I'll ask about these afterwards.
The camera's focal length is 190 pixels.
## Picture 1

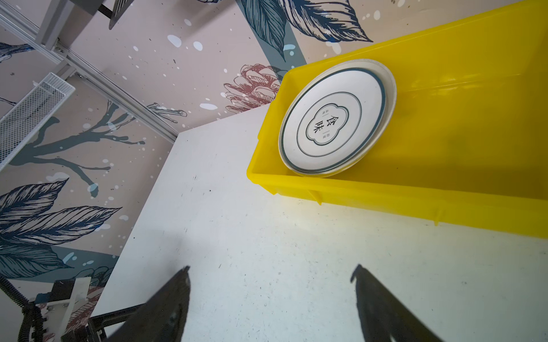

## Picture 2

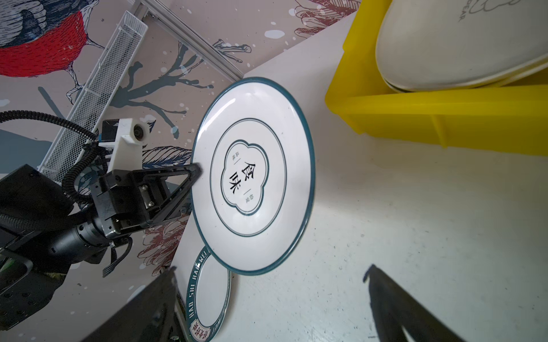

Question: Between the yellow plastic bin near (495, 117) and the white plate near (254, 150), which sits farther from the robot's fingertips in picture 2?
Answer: The yellow plastic bin.

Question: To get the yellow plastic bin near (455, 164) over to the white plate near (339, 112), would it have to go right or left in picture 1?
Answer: Left.

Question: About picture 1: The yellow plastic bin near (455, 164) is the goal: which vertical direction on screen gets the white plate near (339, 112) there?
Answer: Down.

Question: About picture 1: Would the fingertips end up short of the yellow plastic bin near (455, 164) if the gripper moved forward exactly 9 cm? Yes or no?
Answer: Yes.

